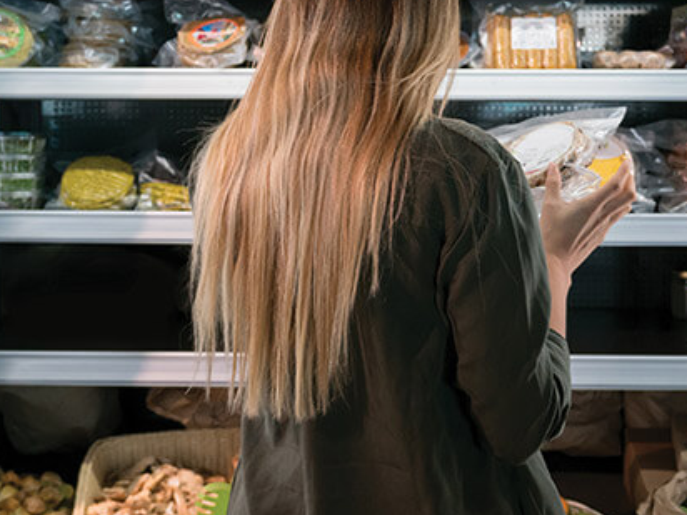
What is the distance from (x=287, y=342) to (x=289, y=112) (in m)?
0.27

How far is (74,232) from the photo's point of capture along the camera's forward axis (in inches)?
82.0

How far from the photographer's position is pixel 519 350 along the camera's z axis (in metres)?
1.20

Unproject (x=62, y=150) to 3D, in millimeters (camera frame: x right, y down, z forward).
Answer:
(-687, -263, 2556)

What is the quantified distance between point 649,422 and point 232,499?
137 centimetres

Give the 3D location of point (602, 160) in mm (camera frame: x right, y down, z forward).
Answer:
(513, -192, 2044)

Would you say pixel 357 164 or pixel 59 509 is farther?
pixel 59 509

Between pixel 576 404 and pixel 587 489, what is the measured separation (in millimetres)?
198

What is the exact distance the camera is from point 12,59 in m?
2.16

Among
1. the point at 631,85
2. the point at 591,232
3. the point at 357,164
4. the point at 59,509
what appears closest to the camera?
the point at 357,164

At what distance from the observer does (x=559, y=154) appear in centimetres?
204

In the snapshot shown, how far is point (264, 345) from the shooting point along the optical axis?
1245 millimetres

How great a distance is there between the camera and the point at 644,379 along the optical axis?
6.70 ft

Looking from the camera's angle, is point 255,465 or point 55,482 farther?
point 55,482

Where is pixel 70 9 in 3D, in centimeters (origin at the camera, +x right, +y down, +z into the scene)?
(-60, -55, 228)

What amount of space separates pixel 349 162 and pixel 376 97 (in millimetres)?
81

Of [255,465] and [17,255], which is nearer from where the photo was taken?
[255,465]

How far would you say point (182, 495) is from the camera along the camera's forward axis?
2.27 metres

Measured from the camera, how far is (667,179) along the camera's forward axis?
2235 mm

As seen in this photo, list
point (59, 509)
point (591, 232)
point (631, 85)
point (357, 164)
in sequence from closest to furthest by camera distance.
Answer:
point (357, 164)
point (591, 232)
point (631, 85)
point (59, 509)

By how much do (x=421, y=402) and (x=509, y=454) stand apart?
0.12 m

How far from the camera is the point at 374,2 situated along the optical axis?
3.90ft

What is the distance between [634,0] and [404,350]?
1544 mm
